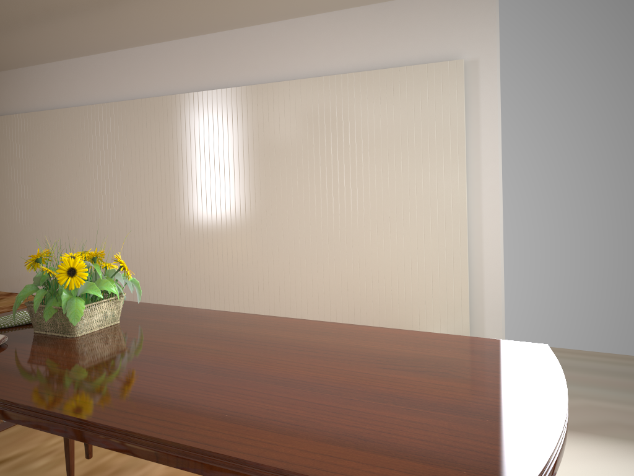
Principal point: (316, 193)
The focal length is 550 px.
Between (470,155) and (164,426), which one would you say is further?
(470,155)

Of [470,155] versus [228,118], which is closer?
[470,155]

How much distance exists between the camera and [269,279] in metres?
4.52

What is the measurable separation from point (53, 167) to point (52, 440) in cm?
375

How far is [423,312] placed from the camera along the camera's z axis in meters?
3.93

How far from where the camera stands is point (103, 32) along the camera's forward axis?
15.2ft

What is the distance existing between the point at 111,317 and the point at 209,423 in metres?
0.77

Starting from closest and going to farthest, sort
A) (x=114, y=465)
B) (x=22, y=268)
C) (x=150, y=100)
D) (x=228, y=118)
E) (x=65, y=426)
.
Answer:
(x=65, y=426) → (x=114, y=465) → (x=228, y=118) → (x=150, y=100) → (x=22, y=268)

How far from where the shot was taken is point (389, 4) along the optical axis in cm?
403

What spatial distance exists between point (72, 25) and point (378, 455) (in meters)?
4.49

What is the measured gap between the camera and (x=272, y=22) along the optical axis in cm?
447

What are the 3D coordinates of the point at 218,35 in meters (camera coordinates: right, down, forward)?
(-0.85, -1.37, 4.73)

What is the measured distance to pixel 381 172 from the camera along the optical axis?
4.04 meters

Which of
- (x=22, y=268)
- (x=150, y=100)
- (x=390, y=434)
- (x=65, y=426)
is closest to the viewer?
(x=390, y=434)

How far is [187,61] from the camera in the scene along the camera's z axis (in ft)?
16.1

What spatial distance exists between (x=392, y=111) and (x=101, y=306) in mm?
2853

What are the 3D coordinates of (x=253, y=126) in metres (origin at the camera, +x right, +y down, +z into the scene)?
(-0.53, -0.56, 4.53)

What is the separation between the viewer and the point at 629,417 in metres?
2.58

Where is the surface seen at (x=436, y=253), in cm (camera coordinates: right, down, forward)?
(85, 42, 387)

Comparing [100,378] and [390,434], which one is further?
[100,378]

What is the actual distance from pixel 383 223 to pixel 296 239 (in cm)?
75

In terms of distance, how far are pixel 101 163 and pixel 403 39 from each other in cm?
316

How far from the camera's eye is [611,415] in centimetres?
261
